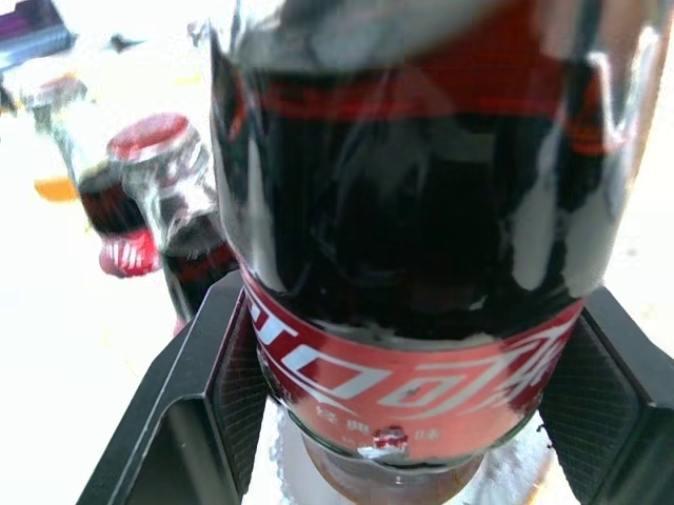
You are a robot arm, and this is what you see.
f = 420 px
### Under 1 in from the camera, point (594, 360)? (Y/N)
N.

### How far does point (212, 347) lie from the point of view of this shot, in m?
Approximately 0.062 m.

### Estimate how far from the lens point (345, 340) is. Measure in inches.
Approximately 2.1 in.

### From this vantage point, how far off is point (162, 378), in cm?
Approximately 5.9 cm.

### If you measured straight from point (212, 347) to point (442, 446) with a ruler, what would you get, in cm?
Approximately 3.7 cm.

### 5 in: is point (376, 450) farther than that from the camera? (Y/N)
N.

